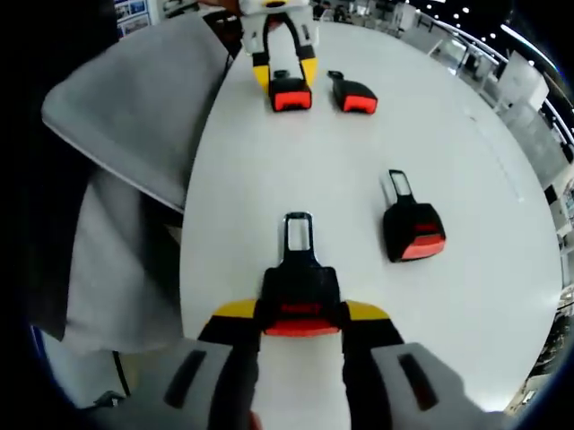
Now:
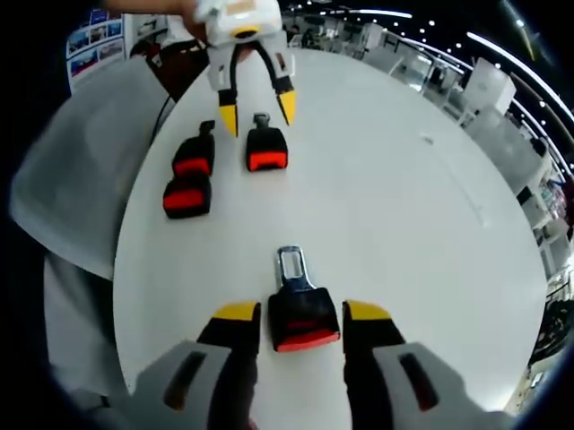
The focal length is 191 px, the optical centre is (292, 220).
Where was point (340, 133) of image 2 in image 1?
[400, 97]
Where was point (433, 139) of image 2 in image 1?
[472, 117]
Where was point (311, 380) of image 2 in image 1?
[412, 299]
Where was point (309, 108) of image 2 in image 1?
[368, 73]
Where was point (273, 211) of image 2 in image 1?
[364, 145]
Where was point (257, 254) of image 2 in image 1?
[359, 177]
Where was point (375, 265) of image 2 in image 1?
[447, 201]
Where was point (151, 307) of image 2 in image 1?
[240, 230]
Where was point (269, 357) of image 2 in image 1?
[378, 274]
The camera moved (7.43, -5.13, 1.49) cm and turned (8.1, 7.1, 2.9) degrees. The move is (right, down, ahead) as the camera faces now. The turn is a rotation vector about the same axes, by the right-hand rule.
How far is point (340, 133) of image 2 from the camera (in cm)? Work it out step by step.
In image 1: (400, 97)
Lens distortion: too large to triangulate
Depth ≈ 29.6 cm
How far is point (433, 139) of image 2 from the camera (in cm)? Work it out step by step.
In image 1: (472, 117)
Lens distortion: too large to triangulate
Depth ≈ 37.1 cm
